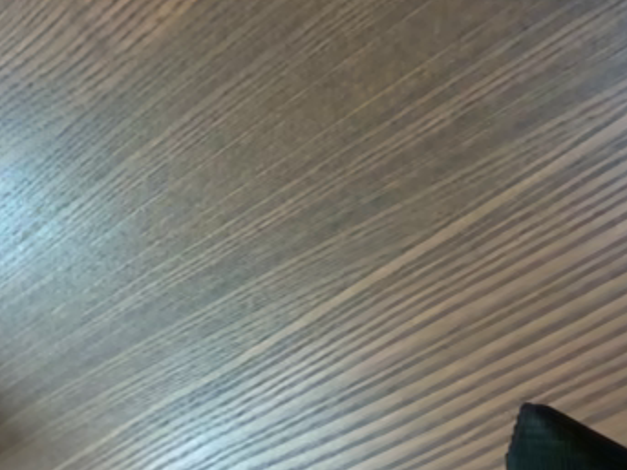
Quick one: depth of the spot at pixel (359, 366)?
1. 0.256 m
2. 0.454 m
1. 0.256 m
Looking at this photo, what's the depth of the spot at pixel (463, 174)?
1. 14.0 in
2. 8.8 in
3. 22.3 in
2. 8.8 in
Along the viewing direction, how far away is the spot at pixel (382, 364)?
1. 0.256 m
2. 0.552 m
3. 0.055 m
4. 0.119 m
1. 0.256 m
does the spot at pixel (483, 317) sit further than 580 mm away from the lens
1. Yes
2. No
2. No
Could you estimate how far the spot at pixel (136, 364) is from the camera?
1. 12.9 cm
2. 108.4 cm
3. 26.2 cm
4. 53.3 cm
3. 26.2 cm
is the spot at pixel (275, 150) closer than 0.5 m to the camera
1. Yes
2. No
1. Yes
